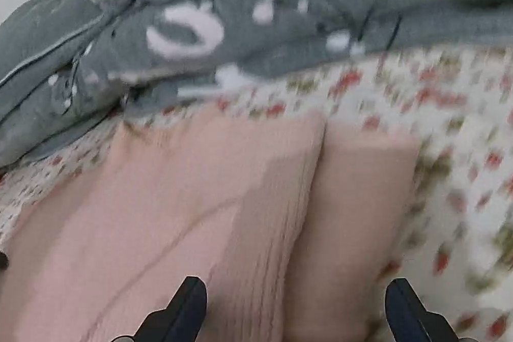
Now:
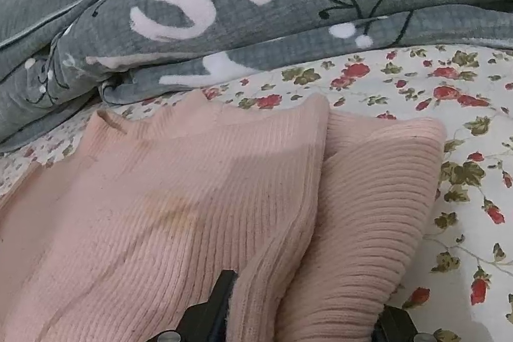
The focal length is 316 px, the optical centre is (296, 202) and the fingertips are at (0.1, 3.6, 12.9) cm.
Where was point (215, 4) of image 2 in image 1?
[222, 22]
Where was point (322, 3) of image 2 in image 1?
[317, 17]
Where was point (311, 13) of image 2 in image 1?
[309, 26]
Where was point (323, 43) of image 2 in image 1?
[321, 53]
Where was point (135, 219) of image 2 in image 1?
[162, 221]
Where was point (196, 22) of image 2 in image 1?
[206, 40]
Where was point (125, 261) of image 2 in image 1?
[159, 258]
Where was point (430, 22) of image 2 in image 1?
[417, 28]
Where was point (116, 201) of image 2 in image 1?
[144, 204]
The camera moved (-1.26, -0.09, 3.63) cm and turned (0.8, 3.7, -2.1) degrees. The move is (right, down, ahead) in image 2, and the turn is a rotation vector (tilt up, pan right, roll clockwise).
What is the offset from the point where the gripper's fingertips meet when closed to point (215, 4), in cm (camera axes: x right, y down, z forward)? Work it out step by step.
Same point in image 1: (222, 22)
Lens distortion: too large to triangulate
Estimated depth ≈ 24.2 cm
Right of the camera ≈ -7.5 cm
Down from the camera ≈ -18.2 cm
From the fingertips = (right, down, depth) − fingertips = (-7.5, -18.2, 24.2) − (0.1, 3.6, 12.9) = (-7.6, -21.8, 11.3) cm
Between the fingers? no
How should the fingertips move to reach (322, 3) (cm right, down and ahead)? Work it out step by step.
Same point in image 1: (317, 17)
Lens distortion: too large to triangulate
Estimated depth ≈ 23.2 cm
Right of the camera ≈ 2.2 cm
Down from the camera ≈ -17.1 cm
From the fingertips = (right, down, depth) − fingertips = (2.2, -17.1, 23.2) − (0.1, 3.6, 12.9) = (2.1, -20.7, 10.3) cm
Between the fingers? no
